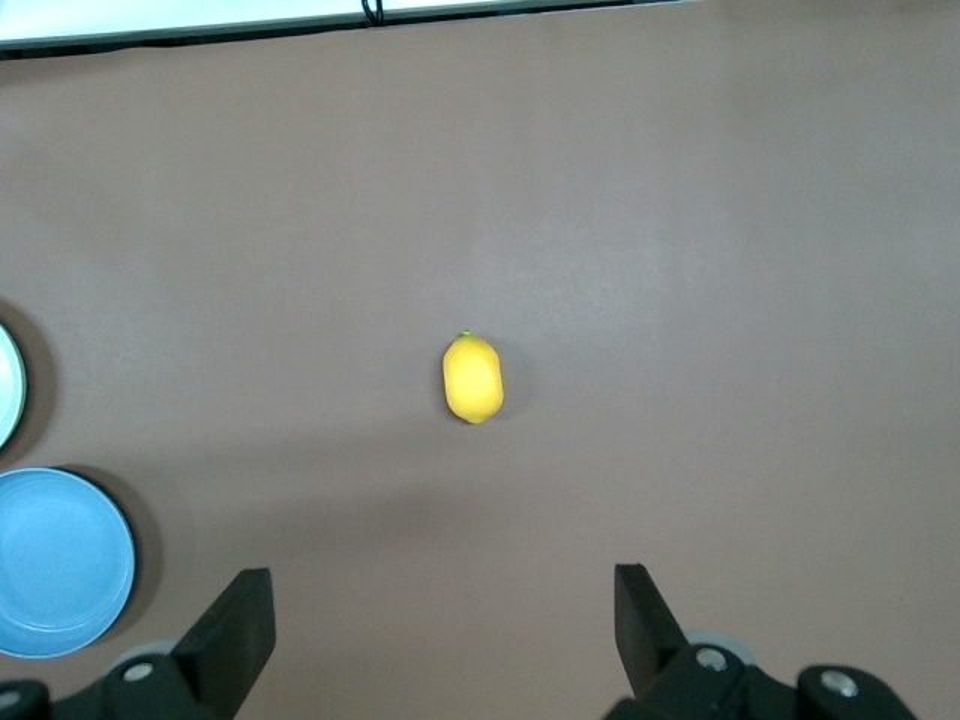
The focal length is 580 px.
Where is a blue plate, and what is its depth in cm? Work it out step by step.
Location: (68, 561)
Edge pixels: (67, 473), (67, 653)
Span in the image = 653 - 473 = 180 px
Physical span ≈ 19.2 cm
Depth = focal length × physical span / span in the image = 580 × 19.2 / 180 = 61.9 cm
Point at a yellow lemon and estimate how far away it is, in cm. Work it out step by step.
Location: (471, 360)
Edge pixels: (466, 331), (478, 422)
Span in the image = √((478 - 466)² + (422 - 331)²) = 92 px
Physical span ≈ 9.2 cm
Depth = focal length × physical span / span in the image = 580 × 9.2 / 92 = 58.0 cm
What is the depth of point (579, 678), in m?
0.628
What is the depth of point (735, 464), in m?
0.619
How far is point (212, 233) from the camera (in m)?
0.615
